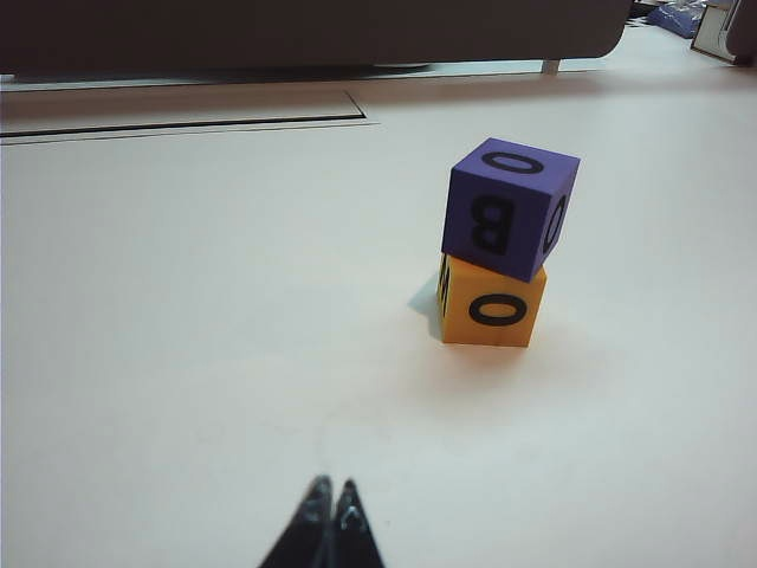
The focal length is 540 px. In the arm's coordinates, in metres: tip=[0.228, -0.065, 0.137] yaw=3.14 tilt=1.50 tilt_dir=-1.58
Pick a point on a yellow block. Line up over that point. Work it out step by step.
Yellow block: pixel (490, 304)
Going straight down, the gripper lands: below the picture
Error right in the picture ≈ 0.065 m
Error up in the picture ≈ 0.180 m
Picture right, in the arm's axes = (cos(yaw), sin(yaw)) = (cos(3.14), sin(3.14)) = (-1.000, 0.002)
Picture up, in the arm's axes = (-sin(yaw), cos(yaw)) = (-0.002, -1.000)
Move = error right · picture right + error up · picture up = 0.065 · (-1.000, 0.002) + 0.180 · (-0.002, -1.000) = (-0.065, -0.180) m
Goal = tip + move = (0.228, -0.065) + (-0.065, -0.180) = (0.163, -0.245) m
Length of the move = √((-0.065)² + (-0.180)²) = 0.191 m
Lined up to begin with (within 0.02 m)? 0.191 ≥ 0.02, so no
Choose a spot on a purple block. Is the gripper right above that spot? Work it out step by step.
Purple block: pixel (510, 207)
Going straight down, the gripper lands: below the picture
Error right in the picture ≈ 0.068 m
Error up in the picture ≈ 0.180 m
Picture right, in the arm's axes = (cos(yaw), sin(yaw)) = (cos(3.14), sin(3.14)) = (-1.000, 0.002)
Picture up, in the arm's axes = (-sin(yaw), cos(yaw)) = (-0.002, -1.000)
Move = error right · picture right + error up · picture up = 0.068 · (-1.000, 0.002) + 0.180 · (-0.002, -1.000) = (-0.068, -0.180) m
Goal = tip + move = (0.228, -0.065) + (-0.068, -0.180) = (0.160, -0.245) m
Length of the move = √((-0.068)² + (-0.180)²) = 0.192 m
Lined up (within 0.02 m)? 0.192 ≥ 0.02, so no
